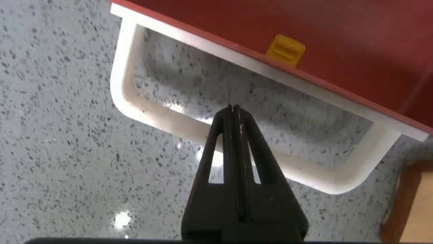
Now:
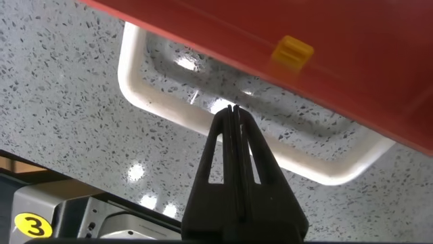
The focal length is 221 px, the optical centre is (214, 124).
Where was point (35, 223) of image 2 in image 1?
out of view
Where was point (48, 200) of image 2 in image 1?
out of view
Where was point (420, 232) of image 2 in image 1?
out of view
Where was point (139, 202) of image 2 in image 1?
out of view
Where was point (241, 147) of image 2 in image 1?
on the gripper
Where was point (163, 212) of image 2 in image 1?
out of view
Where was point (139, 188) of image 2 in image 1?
out of view
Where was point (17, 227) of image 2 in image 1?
out of view
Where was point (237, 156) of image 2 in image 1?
on the gripper
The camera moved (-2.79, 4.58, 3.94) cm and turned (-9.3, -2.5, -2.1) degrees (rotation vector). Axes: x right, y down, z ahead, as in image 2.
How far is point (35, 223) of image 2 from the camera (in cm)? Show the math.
Match in image 1: out of view, so can't triangulate
Depth ≈ 29.0 cm
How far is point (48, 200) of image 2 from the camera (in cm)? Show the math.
Match in image 1: out of view, so can't triangulate
Depth ≈ 27.9 cm
